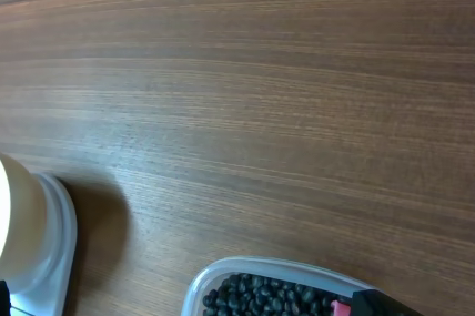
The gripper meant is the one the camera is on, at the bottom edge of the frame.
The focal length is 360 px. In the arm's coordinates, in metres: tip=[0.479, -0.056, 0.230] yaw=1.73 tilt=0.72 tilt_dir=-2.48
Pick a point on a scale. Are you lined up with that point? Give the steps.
Scale: at (39, 287)
Going straight down, the gripper lands at: (283, 267)
Error right in the picture ~ -0.277 m
Error up in the picture ~ -0.034 m
Picture right, in the arm's axes = (cos(yaw), sin(yaw)) = (cos(1.73), sin(1.73)) = (-0.159, 0.987)
Picture up, in the arm's axes = (-sin(yaw), cos(yaw)) = (-0.987, -0.159)
Move = error right * picture right + error up * picture up = -0.277 * (-0.159, 0.987) + (-0.034) * (-0.987, -0.159) = (0.078, -0.268) m
New position = tip + move = (0.479, -0.056) + (0.078, -0.268) = (0.557, -0.324) m
Length of the move = sqrt(0.078**2 + (-0.268)**2) = 0.279 m
Lined up (within 0.02 m)? 0.279 >= 0.02, so no
